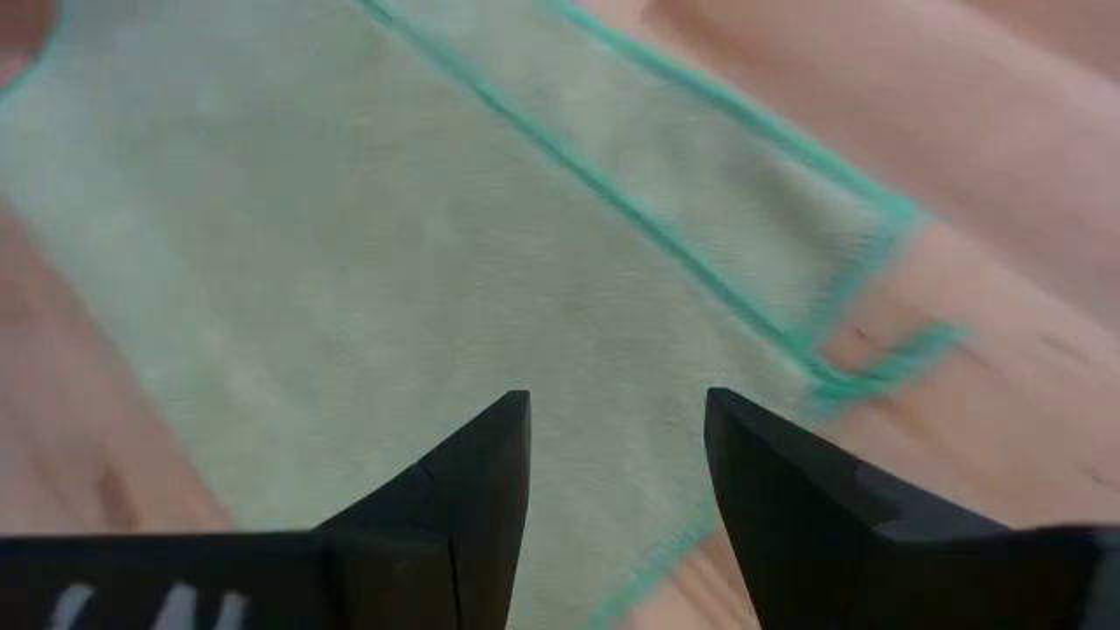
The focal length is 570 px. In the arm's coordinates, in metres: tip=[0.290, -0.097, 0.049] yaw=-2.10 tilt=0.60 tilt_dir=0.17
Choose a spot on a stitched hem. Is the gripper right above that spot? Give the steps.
Stitched hem: pixel (695, 266)
Where the gripper would land: (692, 400)
Offset right in the picture ≈ 0.002 m
Offset up in the picture ≈ 0.038 m
Picture right, in the arm's axes = (cos(yaw), sin(yaw)) = (cos(-2.10), sin(-2.10)) = (-0.505, -0.863)
Picture up, in the arm's axes = (-sin(yaw), cos(yaw)) = (0.863, -0.505)
Move = offset right × picture right + offset up × picture up = 0.002 × (-0.505, -0.863) + 0.038 × (0.863, -0.505) = (0.032, -0.021) m
Target = tip + move = (0.290, -0.097) + (0.032, -0.021) = (0.322, -0.118) m
Distance to move = √(0.032² + (-0.021)²) = 0.038 m
Lined up (within 0.02 m)? 0.038 ≥ 0.02, so no
